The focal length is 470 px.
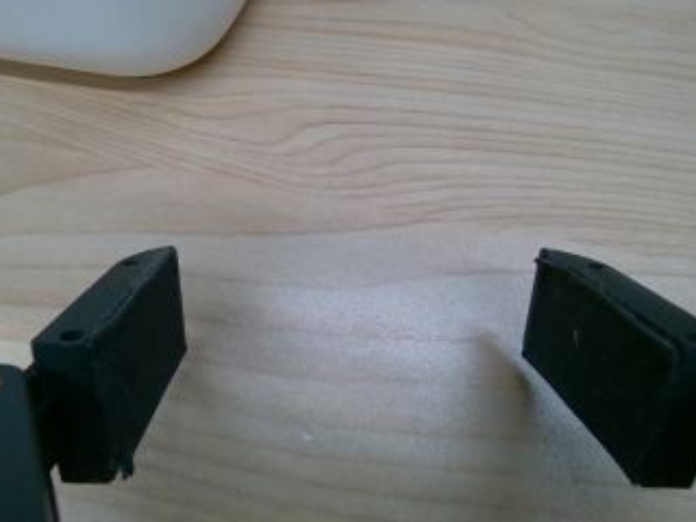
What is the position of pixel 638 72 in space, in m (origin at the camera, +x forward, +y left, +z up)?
(0.163, -0.096, 0.062)

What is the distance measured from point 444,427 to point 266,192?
0.07 metres

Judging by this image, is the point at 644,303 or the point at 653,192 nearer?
the point at 644,303

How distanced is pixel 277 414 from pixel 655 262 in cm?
10.2

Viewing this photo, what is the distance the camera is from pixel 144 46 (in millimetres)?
127

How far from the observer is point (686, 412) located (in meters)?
0.07

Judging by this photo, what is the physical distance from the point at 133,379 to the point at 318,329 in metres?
0.05

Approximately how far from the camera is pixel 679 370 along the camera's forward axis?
63 mm

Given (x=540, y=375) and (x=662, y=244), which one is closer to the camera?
(x=540, y=375)

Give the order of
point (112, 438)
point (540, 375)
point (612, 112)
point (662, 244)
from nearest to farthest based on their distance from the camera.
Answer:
1. point (112, 438)
2. point (540, 375)
3. point (662, 244)
4. point (612, 112)

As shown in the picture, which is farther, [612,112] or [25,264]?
[612,112]

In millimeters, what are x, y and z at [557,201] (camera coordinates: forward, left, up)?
(134, -57, 16)

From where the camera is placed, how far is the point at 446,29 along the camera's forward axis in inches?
6.66

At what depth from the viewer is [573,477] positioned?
0.10m

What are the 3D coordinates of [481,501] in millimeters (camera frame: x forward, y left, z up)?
(95, -26, -48)

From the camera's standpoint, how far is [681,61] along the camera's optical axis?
0.547 ft

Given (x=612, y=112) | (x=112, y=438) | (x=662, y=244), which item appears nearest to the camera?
(x=112, y=438)

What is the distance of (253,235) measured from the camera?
0.401ft

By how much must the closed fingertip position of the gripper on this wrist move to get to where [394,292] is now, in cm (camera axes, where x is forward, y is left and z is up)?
(0.4, -1.0, -0.1)

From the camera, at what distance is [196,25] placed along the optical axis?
0.432 feet

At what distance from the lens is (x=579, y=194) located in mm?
136

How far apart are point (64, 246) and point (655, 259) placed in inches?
6.01

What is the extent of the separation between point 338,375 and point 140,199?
72 mm

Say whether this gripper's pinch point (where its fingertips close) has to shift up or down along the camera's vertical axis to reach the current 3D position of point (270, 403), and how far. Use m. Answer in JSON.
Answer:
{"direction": "down", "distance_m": 0.024}

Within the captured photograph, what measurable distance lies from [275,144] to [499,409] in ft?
0.30

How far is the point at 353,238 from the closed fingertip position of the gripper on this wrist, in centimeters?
1.7

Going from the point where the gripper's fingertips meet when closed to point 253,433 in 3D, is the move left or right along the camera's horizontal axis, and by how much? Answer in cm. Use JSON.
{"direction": "left", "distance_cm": 2.1}
